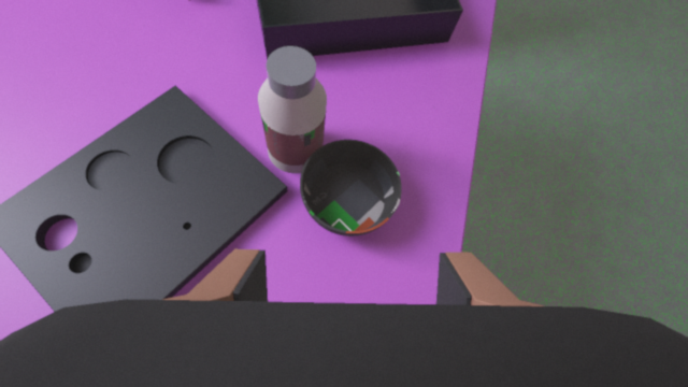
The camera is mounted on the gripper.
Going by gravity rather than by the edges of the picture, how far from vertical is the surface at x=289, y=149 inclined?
0°
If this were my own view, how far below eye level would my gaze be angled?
67°
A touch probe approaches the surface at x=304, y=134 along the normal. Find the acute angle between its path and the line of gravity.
90°
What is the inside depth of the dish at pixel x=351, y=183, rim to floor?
1 in
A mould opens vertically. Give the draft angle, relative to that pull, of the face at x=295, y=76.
90°
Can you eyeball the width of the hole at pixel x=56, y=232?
1 in
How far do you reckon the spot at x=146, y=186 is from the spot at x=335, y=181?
6 in
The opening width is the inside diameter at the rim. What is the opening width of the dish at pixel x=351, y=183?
3 in
